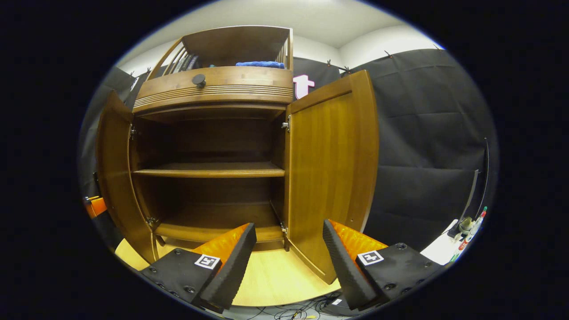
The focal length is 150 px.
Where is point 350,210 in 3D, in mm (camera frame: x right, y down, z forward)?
(109, 88, 211)

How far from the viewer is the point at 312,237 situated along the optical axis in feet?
1.079

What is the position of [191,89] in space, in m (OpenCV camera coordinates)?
(-0.270, -0.241, 0.290)

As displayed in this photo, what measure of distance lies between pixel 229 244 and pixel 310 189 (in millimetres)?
266

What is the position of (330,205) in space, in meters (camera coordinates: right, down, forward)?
(0.090, 0.094, 0.266)

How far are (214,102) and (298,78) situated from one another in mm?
911

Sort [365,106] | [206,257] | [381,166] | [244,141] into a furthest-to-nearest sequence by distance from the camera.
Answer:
[381,166] → [244,141] → [365,106] → [206,257]

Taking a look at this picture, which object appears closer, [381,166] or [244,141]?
[244,141]

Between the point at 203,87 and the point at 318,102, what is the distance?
0.318 m

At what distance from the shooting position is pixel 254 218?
2.197ft

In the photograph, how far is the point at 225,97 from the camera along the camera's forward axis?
1.067ft

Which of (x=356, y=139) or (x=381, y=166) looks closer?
(x=356, y=139)

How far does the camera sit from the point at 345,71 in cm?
110.5

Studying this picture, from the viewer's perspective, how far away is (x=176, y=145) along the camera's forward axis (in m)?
0.591

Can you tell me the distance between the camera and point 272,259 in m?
0.457

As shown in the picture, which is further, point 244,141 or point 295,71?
point 295,71

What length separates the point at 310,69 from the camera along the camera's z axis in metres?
0.990

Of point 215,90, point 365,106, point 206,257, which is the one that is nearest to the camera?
point 206,257

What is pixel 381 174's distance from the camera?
2.928 ft

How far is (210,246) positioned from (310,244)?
0.334 meters

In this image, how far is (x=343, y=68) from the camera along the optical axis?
1088mm

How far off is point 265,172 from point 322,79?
1114 millimetres

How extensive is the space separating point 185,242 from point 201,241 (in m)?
0.090
